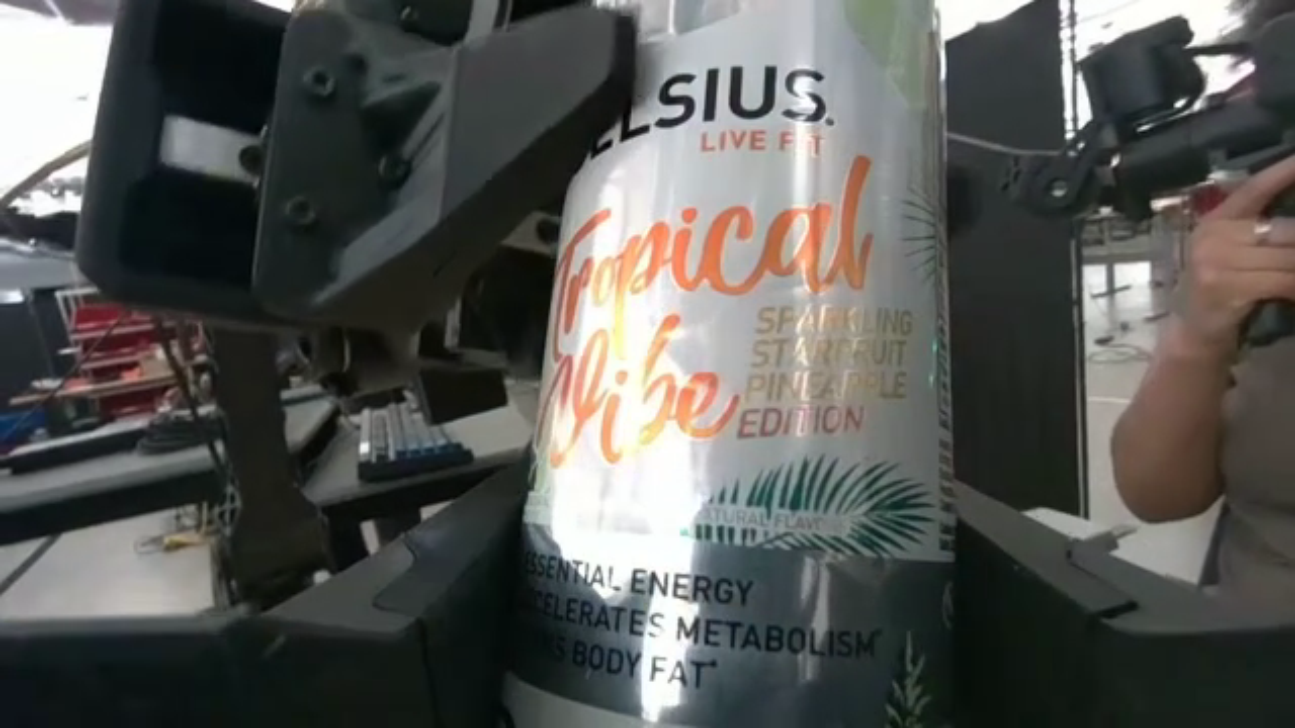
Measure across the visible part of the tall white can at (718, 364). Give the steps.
Physical size: about 4.8 cm
Edge pixels: (545, 364), (945, 364)
Size in the image = 945 - 545 = 400 px
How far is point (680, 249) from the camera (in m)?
0.074
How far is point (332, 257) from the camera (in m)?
0.118
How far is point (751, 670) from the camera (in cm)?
6.3
